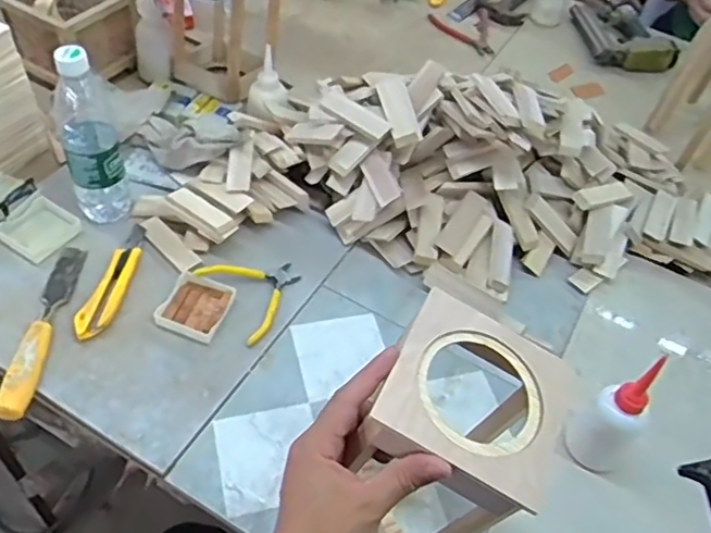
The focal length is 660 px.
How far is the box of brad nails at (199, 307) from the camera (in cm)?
77.5
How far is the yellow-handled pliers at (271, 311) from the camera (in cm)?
80.0
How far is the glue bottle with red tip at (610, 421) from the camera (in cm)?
66.1
